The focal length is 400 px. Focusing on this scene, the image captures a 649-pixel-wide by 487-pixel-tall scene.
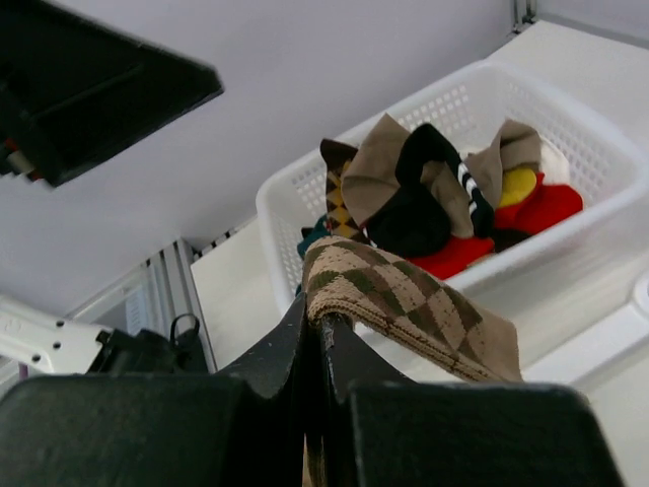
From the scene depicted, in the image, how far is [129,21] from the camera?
48.6cm

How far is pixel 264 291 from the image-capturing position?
1.827ft

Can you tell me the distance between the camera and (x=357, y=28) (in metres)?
0.60

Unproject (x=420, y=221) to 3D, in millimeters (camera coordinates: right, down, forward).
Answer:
(100, -26, 416)

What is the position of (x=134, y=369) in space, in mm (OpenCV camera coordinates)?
(-192, 124, 398)

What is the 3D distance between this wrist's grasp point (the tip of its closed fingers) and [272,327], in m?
0.38

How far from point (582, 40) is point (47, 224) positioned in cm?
84.8

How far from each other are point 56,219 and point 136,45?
0.56 m

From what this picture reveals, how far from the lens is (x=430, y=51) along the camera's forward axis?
67.6cm

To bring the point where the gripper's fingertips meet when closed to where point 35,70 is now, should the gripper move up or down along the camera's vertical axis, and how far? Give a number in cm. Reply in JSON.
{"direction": "up", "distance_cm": 8.5}

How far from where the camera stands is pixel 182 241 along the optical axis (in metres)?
0.71

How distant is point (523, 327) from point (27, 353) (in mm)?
480

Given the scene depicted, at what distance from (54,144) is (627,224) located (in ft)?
1.58

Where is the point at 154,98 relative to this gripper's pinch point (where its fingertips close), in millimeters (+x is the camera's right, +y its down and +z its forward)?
(-69, -83, 19)

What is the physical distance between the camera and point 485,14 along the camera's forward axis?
674 mm

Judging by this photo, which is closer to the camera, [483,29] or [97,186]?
[97,186]

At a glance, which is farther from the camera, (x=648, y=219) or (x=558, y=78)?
(x=558, y=78)

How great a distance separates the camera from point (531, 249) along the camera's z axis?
31.9cm

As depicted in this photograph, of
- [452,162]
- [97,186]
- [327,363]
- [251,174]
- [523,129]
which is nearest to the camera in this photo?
[327,363]

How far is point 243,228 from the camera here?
65.5cm

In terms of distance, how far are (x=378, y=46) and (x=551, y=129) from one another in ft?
1.10

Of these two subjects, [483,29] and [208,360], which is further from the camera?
[483,29]

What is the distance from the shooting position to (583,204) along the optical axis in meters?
0.39

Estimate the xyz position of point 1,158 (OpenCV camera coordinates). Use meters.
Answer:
(-0.130, -0.035, 0.158)

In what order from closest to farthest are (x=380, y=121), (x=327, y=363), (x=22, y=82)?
1. (x=327, y=363)
2. (x=22, y=82)
3. (x=380, y=121)

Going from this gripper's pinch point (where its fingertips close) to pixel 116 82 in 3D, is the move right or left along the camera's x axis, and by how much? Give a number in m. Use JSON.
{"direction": "left", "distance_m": 0.081}

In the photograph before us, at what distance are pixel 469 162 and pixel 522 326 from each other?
0.627ft
